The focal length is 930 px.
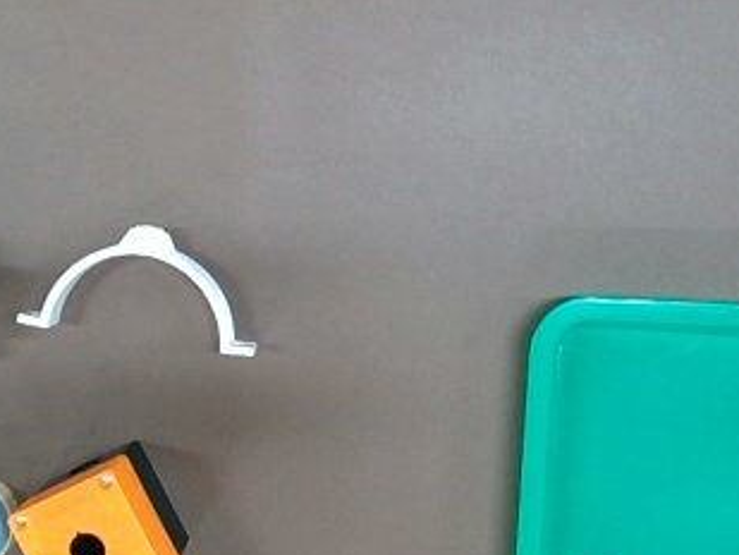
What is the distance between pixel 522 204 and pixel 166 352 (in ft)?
0.811

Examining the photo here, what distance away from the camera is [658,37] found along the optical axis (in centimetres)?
56.9

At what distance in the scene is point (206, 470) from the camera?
0.609m

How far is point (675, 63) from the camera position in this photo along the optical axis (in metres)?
0.570

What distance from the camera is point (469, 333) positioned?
59.4 cm

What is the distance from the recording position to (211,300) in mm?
575

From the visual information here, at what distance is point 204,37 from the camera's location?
22.66 inches

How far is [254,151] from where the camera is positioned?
0.584 m

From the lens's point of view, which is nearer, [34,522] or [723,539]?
[34,522]

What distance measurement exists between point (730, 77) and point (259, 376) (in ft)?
1.151

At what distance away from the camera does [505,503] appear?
23.88 inches

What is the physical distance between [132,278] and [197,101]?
4.76 inches

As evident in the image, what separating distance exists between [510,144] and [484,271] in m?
0.081

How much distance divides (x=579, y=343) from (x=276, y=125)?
0.776 ft

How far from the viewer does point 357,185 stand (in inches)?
23.01

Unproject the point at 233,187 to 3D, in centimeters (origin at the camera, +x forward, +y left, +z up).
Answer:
(58.7, 8.7, 5.7)

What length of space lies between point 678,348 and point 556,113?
16.8 cm

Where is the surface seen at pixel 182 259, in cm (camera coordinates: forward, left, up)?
(57.4, 11.6, 1.1)

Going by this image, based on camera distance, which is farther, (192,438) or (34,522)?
(192,438)

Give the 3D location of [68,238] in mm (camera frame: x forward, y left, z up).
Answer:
(593, 194, 26)

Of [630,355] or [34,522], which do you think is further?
[630,355]
